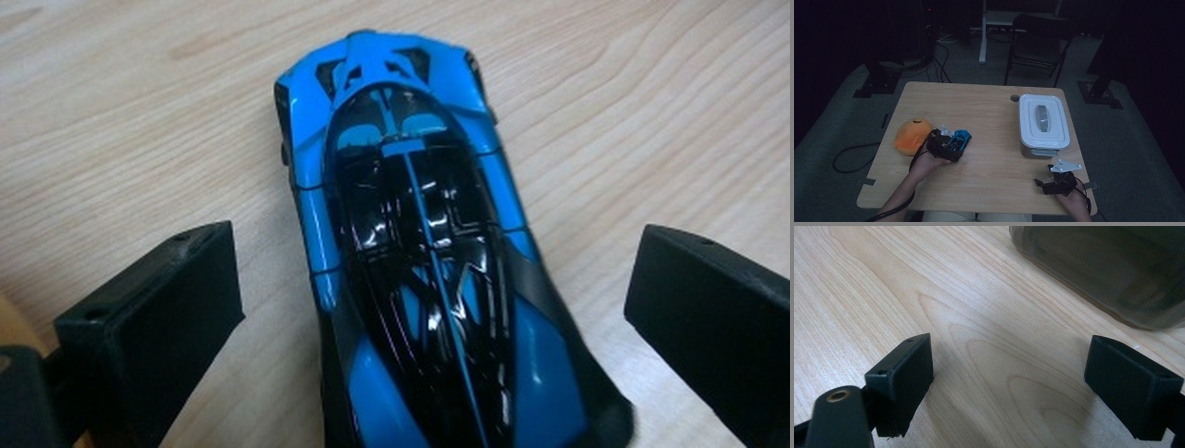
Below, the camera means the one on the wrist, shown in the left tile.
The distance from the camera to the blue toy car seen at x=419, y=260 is 10.0 centimetres.
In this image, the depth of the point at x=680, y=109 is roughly 15.6 centimetres.
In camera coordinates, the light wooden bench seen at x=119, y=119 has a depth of 15.0 centimetres.
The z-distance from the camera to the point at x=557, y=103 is 15.6 centimetres.
